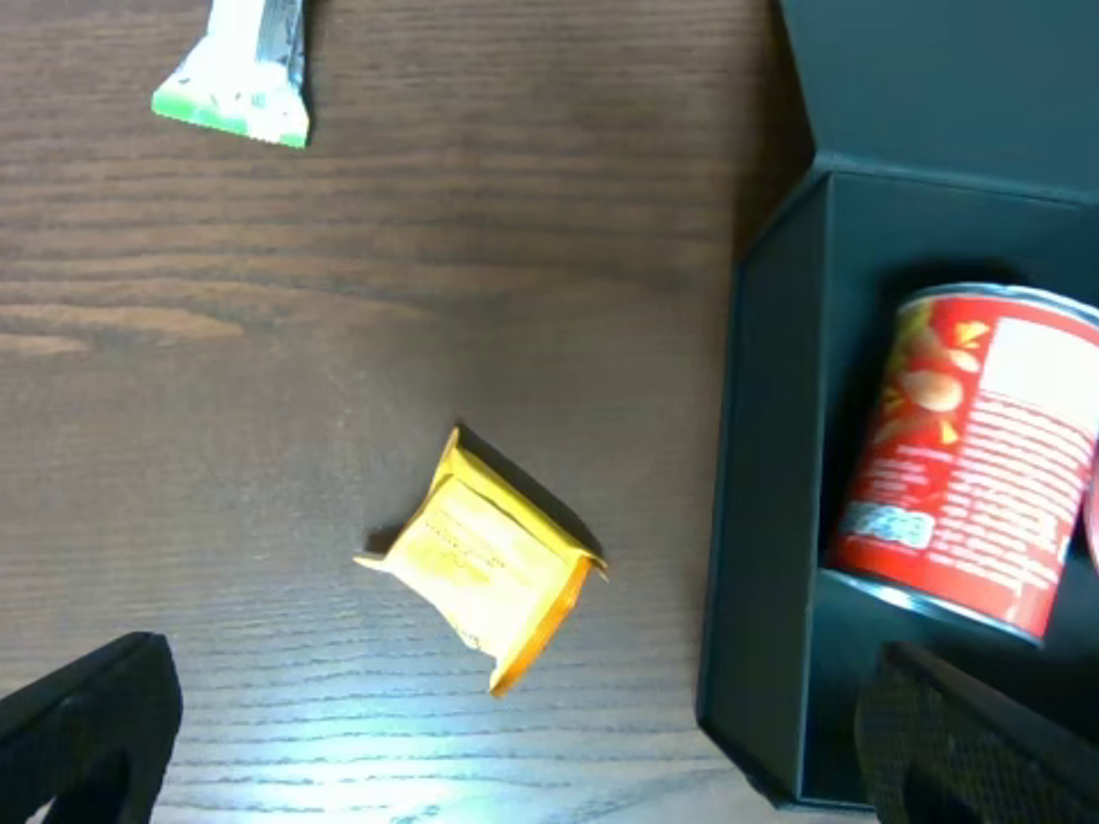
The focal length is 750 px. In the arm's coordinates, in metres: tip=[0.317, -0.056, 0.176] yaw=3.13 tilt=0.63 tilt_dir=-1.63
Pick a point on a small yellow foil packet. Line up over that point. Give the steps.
Small yellow foil packet: pixel (479, 552)
Going straight down, the gripper lands at: (492, 592)
Offset right in the picture ≈ -0.004 m
Offset up in the picture ≈ 0.014 m
Picture right, in the arm's axes = (cos(yaw), sin(yaw)) = (cos(3.13), sin(3.13)) = (-1.000, 0.012)
Picture up, in the arm's axes = (-sin(yaw), cos(yaw)) = (-0.012, -1.000)
Move = offset right × picture right + offset up × picture up = -0.004 × (-1.000, 0.012) + 0.014 × (-0.012, -1.000) = (0.004, -0.014) m
Target = tip + move = (0.317, -0.056) + (0.004, -0.014) = (0.321, -0.070) m
Length of the move = √(0.004² + (-0.014)²) = 0.015 m
Lined up before moving (within 0.02 m)? 0.015 < 0.02, so yes
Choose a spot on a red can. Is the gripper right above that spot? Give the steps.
Red can: pixel (1008, 355)
Going straight down, the gripper lands at: (492, 592)
Offset right in the picture ≈ 0.157 m
Offset up in the picture ≈ 0.076 m
Picture right, in the arm's axes = (cos(yaw), sin(yaw)) = (cos(3.13), sin(3.13)) = (-1.000, 0.012)
Picture up, in the arm's axes = (-sin(yaw), cos(yaw)) = (-0.012, -1.000)
Move = offset right × picture right + offset up × picture up = 0.157 × (-1.000, 0.012) + 0.076 × (-0.012, -1.000) = (-0.158, -0.074) m
Target = tip + move = (0.317, -0.056) + (-0.158, -0.074) = (0.159, -0.130) m
Length of the move = √((-0.158)² + (-0.074)²) = 0.174 m
Lined up (within 0.02 m)? 0.174 ≥ 0.02, so no
